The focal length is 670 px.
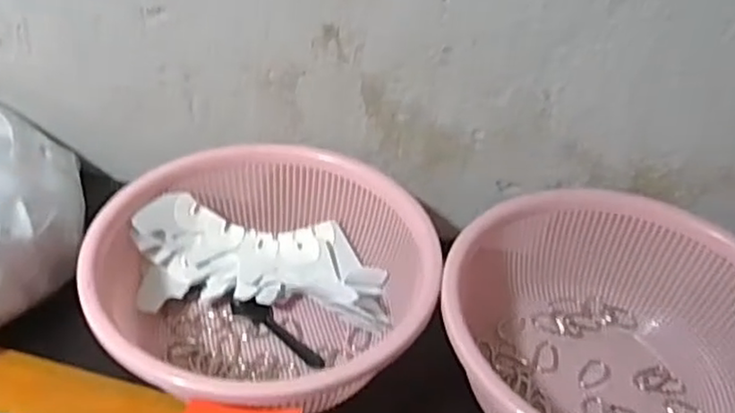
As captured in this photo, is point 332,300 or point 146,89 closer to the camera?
point 332,300

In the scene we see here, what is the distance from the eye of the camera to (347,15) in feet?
1.933

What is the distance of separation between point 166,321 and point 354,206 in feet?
0.675

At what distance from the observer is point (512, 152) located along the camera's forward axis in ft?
2.084

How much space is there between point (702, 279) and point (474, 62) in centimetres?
27.5

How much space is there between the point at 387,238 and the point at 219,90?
217mm

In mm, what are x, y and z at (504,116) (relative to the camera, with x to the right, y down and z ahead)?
(122, -79, 617)

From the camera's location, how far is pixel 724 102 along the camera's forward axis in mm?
577

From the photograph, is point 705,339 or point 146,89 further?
point 146,89

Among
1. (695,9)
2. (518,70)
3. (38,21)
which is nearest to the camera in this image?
(695,9)

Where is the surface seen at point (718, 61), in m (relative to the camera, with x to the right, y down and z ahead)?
(0.278, -0.113, 0.557)

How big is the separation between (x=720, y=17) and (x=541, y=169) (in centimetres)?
18.4

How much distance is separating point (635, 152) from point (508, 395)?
11.05 inches

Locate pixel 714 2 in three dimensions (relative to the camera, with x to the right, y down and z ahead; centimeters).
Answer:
(26.0, -15.1, 52.9)

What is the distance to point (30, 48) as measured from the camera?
674mm

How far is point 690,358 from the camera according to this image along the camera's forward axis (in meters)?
0.582

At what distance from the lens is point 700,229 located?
599 mm

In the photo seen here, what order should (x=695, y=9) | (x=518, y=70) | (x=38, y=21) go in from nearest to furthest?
(x=695, y=9) < (x=518, y=70) < (x=38, y=21)

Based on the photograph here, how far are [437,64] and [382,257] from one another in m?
0.183

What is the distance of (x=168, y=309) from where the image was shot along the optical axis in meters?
0.597

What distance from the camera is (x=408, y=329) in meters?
0.478

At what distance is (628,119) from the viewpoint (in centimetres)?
59.6

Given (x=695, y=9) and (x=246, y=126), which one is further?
(x=246, y=126)
